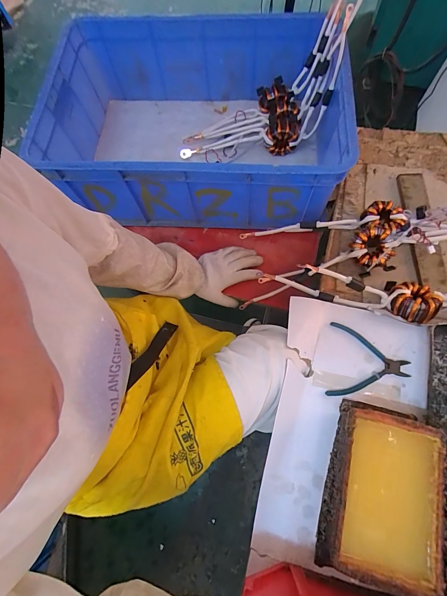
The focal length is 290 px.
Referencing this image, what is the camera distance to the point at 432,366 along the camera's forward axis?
496 mm

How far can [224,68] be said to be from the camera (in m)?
0.733

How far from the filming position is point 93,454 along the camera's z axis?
289 mm

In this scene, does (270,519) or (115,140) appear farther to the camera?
(115,140)

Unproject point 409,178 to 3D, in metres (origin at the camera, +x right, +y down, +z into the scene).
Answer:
(0.410, -0.263, 0.642)

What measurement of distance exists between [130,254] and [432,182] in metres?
0.659

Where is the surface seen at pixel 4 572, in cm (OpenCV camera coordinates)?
(-15.1, 18.9, 20.5)

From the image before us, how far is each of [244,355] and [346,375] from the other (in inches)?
7.12

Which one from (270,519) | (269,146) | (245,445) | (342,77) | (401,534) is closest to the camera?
(401,534)

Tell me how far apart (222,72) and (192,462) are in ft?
2.846

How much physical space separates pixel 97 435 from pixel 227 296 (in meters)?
0.396

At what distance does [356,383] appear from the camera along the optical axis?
49.8cm

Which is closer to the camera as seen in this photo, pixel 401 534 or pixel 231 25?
pixel 401 534

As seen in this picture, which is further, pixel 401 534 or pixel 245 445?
pixel 245 445

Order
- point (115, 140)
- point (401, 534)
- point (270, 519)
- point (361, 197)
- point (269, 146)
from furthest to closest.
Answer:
point (115, 140)
point (269, 146)
point (361, 197)
point (270, 519)
point (401, 534)

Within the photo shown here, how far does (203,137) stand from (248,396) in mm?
640

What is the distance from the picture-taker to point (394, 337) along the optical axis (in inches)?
20.49

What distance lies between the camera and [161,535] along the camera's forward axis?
111.1 cm

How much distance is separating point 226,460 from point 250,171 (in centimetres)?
109.3

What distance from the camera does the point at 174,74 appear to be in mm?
756

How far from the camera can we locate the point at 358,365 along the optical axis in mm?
510

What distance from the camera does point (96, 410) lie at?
0.302m

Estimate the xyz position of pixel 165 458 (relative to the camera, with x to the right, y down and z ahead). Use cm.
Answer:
(-8.2, 22.8, 42.1)
